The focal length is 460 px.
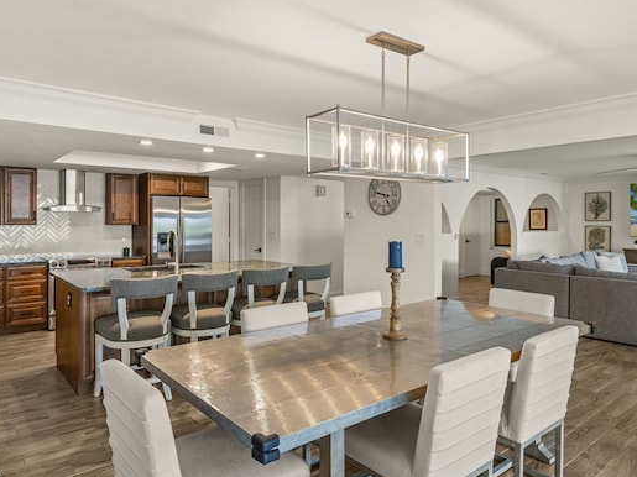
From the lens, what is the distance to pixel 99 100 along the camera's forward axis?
3.49 m

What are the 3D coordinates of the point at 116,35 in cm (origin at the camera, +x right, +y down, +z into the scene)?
(-105, -106, 236)

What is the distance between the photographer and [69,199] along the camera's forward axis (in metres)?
6.11

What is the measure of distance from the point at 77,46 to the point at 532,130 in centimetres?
371

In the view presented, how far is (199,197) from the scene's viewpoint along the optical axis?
22.2 feet

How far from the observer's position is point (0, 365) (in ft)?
14.1

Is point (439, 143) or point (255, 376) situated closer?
point (255, 376)

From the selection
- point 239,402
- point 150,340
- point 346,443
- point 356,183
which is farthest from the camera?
point 356,183

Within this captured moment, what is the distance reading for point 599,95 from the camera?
3602 millimetres

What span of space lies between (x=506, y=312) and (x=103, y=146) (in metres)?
3.67

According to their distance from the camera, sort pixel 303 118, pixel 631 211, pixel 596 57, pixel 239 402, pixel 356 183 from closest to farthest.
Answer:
pixel 239 402
pixel 596 57
pixel 303 118
pixel 356 183
pixel 631 211

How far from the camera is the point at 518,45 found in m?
2.54

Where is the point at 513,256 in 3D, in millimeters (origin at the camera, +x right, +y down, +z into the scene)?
(3371, 306, 8070)

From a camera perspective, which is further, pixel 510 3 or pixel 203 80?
pixel 203 80

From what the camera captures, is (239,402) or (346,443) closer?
(239,402)

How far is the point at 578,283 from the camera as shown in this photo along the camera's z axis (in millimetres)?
5478

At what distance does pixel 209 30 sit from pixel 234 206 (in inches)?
227

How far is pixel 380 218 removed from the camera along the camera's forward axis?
244 inches

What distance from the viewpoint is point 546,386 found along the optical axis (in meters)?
2.17

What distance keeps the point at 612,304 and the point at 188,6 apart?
5210mm

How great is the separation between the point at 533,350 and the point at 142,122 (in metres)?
3.27

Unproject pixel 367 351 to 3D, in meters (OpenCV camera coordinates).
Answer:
(0.23, 0.53, 2.19)

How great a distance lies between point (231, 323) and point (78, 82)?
7.34ft
